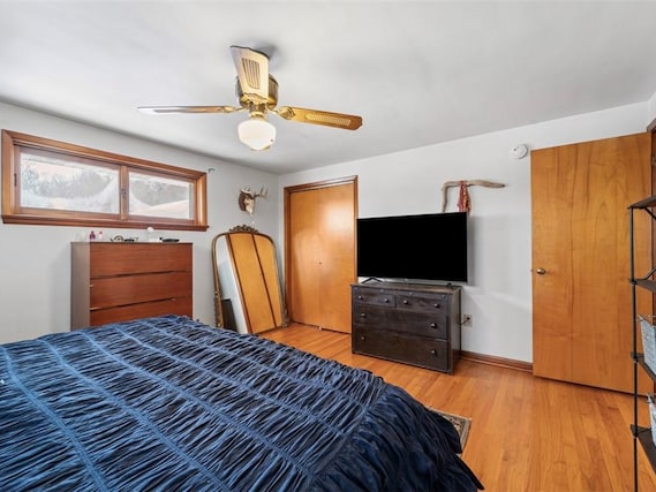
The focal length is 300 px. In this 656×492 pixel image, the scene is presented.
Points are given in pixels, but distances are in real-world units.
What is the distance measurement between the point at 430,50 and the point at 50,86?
8.41 ft

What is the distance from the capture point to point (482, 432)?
1896 mm

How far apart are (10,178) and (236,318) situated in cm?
253

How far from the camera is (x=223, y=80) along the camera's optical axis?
1.97 metres

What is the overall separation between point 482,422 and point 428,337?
893 millimetres

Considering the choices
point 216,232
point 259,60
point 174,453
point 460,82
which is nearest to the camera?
point 174,453

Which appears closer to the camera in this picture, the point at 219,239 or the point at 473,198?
the point at 473,198

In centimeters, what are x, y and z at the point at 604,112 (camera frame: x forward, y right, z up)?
(251, 232, 112)

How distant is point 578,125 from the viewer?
103 inches

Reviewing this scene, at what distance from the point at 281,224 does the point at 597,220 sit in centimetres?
371

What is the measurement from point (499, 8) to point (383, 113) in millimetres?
1173

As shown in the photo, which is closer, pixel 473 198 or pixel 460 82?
pixel 460 82

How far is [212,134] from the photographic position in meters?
2.92

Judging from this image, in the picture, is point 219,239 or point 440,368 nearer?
point 440,368

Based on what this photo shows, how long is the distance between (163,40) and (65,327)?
2.54 metres

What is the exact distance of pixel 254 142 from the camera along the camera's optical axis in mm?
1730

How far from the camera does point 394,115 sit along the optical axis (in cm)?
258

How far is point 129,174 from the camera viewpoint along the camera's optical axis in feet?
10.1

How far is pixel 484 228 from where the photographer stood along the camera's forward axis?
3.04m

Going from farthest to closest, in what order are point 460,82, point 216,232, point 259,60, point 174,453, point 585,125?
point 216,232, point 585,125, point 460,82, point 259,60, point 174,453

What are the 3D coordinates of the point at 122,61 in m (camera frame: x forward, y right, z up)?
(1.77, -1.24, 1.11)

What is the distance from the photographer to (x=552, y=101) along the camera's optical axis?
236cm

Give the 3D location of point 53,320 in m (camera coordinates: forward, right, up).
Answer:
(2.53, -2.39, -0.65)
